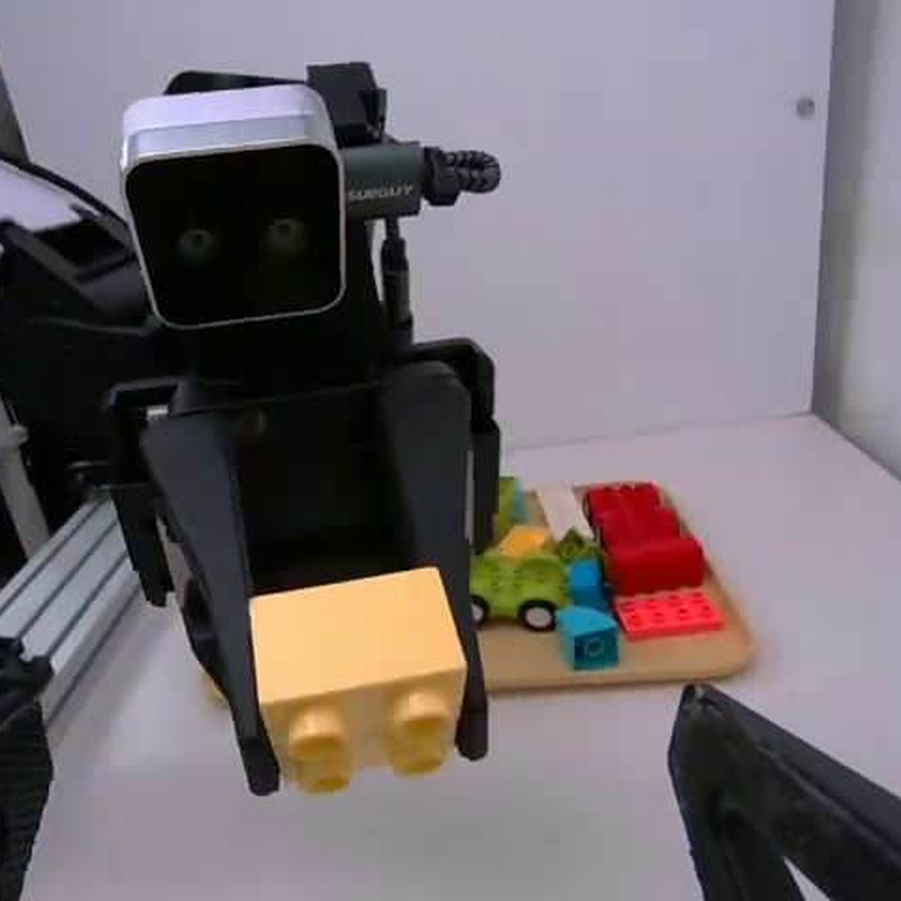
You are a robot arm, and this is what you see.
How wide must the gripper open to fit around the pale yellow block @ (359,661)?
(A) 1.2 centimetres
(B) 1.9 centimetres
(C) 3.0 centimetres
C

What's the camera's distance to the small yellow block @ (526,539)?
(A) 271.8 centimetres
(B) 128.0 centimetres
(C) 60.3 centimetres
(D) 576.8 centimetres
C

depth of the pale yellow block @ (359,661)
(A) 11.1 centimetres
(B) 7.8 centimetres
(C) 5.6 centimetres
(D) 15.6 centimetres
A

